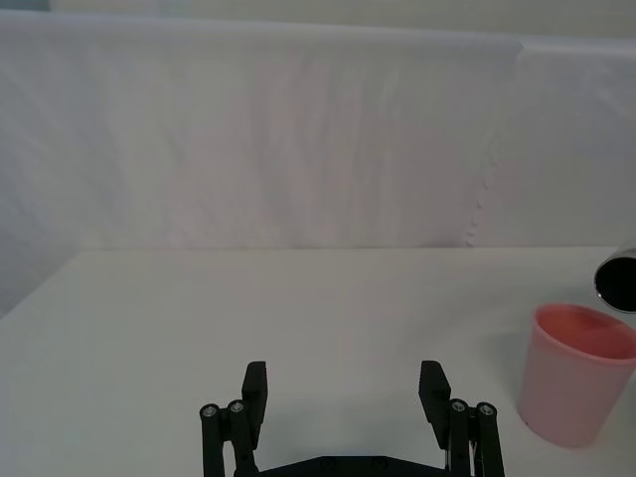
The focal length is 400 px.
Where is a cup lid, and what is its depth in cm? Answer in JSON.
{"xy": [577, 373], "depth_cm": 27.1}
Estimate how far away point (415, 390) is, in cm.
35.2
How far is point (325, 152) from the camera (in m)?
0.55
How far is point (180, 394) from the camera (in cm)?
33.7
